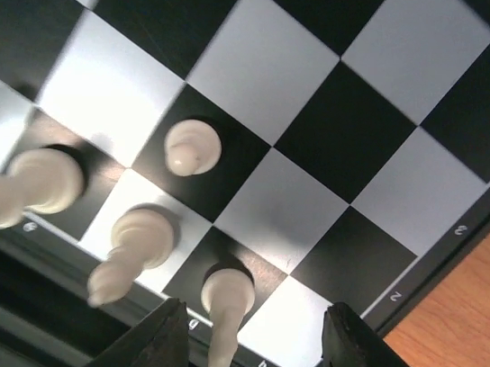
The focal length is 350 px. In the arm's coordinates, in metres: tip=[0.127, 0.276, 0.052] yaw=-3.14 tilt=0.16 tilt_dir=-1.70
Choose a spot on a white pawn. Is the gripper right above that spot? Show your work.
White pawn: pixel (228, 293)
Going straight down, the gripper lands at: (258, 274)
Error right in the image ≈ -0.010 m
Error up in the image ≈ 0.000 m
Image right, in the arm's axes = (cos(yaw), sin(yaw)) = (cos(-3.14), sin(-3.14)) = (-1.000, -0.002)
Image up, in the arm's axes = (-sin(yaw), cos(yaw)) = (0.002, -1.000)
Move = error right × image right + error up × image up = -0.010 × (-1.000, -0.002) + 0.000 × (0.002, -1.000) = (0.010, 0.000) m
Target = tip + move = (0.127, 0.276) + (0.010, 0.000) = (0.137, 0.276) m
Distance to move = √(0.010² + 0.000²) = 0.010 m
Lined up (within 0.02 m)? 0.010 < 0.02, so yes
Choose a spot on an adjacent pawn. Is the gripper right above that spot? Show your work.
Adjacent pawn: pixel (187, 161)
Going straight down, the gripper lands at: (258, 274)
Error right in the image ≈ -0.018 m
Error up in the image ≈ 0.044 m
Image right, in the arm's axes = (cos(yaw), sin(yaw)) = (cos(-3.14), sin(-3.14)) = (-1.000, -0.002)
Image up, in the arm's axes = (-sin(yaw), cos(yaw)) = (0.002, -1.000)
Move = error right × image right + error up × image up = -0.018 × (-1.000, -0.002) + 0.044 × (0.002, -1.000) = (0.018, -0.044) m
Target = tip + move = (0.127, 0.276) + (0.018, -0.044) = (0.145, 0.232) m
Distance to move = √(0.018² + (-0.044)²) = 0.048 m
Lined up (within 0.02 m)? 0.048 ≥ 0.02, so no
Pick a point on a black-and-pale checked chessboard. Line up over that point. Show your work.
Black-and-pale checked chessboard: pixel (374, 109)
Going straight down, the gripper lands at: (258, 274)
Error right in the image ≈ 0.034 m
Error up in the image ≈ 0.055 m
Image right, in the arm's axes = (cos(yaw), sin(yaw)) = (cos(-3.14), sin(-3.14)) = (-1.000, -0.002)
Image up, in the arm's axes = (-sin(yaw), cos(yaw)) = (0.002, -1.000)
Move = error right × image right + error up × image up = 0.034 × (-1.000, -0.002) + 0.055 × (0.002, -1.000) = (-0.034, -0.055) m
Target = tip + move = (0.127, 0.276) + (-0.034, -0.055) = (0.093, 0.221) m
Distance to move = √((-0.034)² + (-0.055)²) = 0.065 m
Already lined up (within 0.02 m)? 0.065 ≥ 0.02, so no
